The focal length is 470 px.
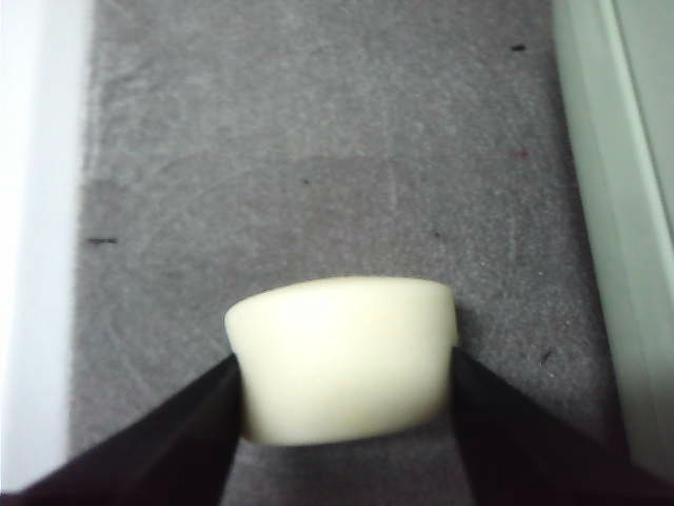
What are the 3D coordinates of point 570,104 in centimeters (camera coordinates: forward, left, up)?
(13.0, -6.1, 4.0)

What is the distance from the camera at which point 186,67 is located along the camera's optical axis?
0.531 ft

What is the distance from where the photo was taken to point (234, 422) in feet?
0.35

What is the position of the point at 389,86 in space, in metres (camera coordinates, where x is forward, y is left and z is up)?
(0.162, -0.015, 0.056)

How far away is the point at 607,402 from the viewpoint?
139 millimetres

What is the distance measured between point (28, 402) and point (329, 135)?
0.390 ft

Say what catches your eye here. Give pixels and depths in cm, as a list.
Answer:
- grey table (317, 158): 15.5 cm
- smooth cream block bun (342, 359): 9.8 cm

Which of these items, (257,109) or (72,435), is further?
(257,109)

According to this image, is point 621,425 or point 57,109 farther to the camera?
point 57,109

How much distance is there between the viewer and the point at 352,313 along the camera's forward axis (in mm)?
100

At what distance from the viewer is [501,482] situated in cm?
8.8

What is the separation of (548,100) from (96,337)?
0.533 ft

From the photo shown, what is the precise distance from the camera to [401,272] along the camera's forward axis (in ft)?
0.48

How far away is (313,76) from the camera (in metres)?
0.16

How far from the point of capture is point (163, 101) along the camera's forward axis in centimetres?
15.9

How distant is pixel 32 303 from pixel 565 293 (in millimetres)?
160
